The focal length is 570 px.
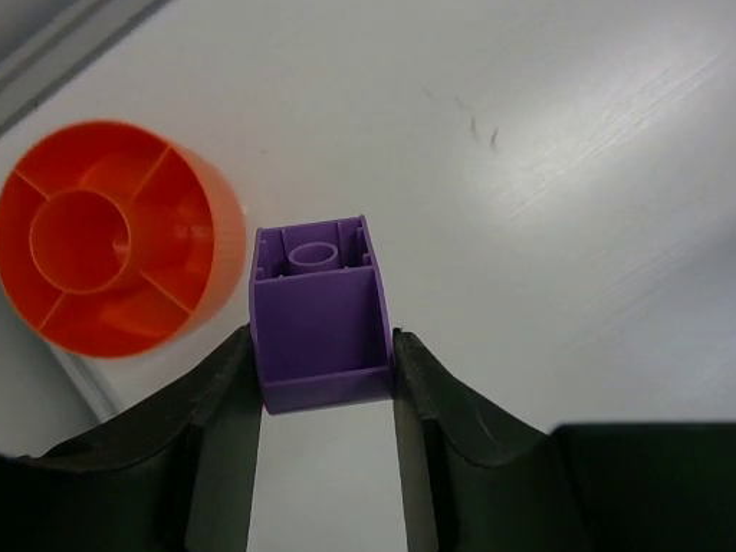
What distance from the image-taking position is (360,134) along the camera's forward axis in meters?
0.424

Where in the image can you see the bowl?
(120,259)

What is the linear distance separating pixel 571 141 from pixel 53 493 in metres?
0.424

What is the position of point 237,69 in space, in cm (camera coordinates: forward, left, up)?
(42.7, 10.0, 15.8)

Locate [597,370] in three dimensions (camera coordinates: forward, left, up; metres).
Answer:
(0.422, -0.171, -0.070)

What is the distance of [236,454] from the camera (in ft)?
0.354

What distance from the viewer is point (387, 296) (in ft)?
1.411

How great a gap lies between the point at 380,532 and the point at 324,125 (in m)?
0.318

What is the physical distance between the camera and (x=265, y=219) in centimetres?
43.2

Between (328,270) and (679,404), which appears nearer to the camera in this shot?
(328,270)

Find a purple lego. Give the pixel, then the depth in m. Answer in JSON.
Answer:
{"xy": [318, 314], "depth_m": 0.136}

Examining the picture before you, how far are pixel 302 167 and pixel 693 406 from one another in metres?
0.341

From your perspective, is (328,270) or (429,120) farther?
(429,120)

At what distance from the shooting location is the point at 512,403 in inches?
16.86

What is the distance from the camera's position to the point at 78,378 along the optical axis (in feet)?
1.529

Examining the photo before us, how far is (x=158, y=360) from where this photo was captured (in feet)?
1.457

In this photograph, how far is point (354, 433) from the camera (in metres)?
0.438

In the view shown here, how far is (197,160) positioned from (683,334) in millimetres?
368
